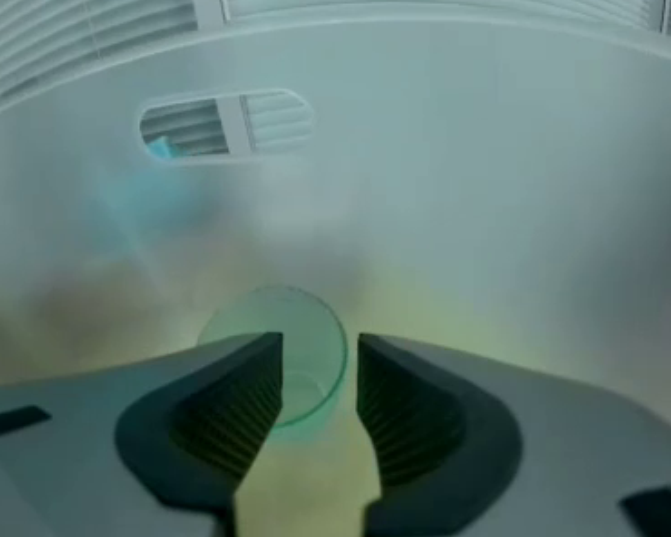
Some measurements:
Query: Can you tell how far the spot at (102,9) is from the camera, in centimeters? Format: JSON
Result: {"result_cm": 16.8}
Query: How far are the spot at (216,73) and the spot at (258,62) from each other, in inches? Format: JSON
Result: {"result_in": 2.1}
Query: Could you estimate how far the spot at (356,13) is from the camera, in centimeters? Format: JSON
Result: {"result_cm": 24.8}
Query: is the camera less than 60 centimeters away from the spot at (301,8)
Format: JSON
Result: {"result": true}
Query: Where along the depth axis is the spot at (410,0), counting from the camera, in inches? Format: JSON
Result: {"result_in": 9.6}
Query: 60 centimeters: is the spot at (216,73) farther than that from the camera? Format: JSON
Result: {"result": false}
